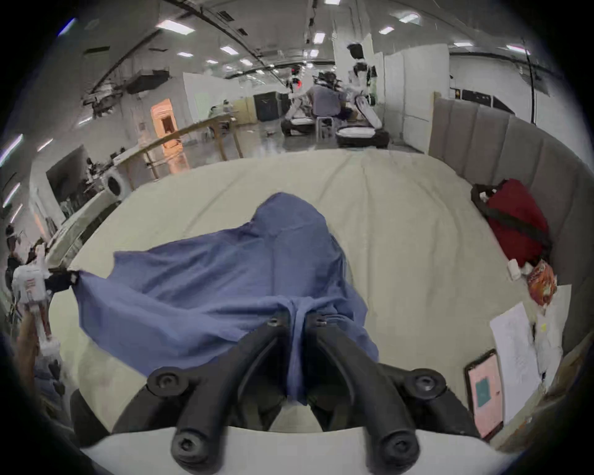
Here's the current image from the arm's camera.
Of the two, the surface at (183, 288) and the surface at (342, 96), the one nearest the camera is the surface at (183, 288).
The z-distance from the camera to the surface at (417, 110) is 172.7 cm.
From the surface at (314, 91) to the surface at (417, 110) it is 158.8 cm.
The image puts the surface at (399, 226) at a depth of 33.8 cm.
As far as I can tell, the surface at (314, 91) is 200.8 cm from the camera.
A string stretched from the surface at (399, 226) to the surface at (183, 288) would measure 44.7 cm.
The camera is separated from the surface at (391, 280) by 25.0 cm.
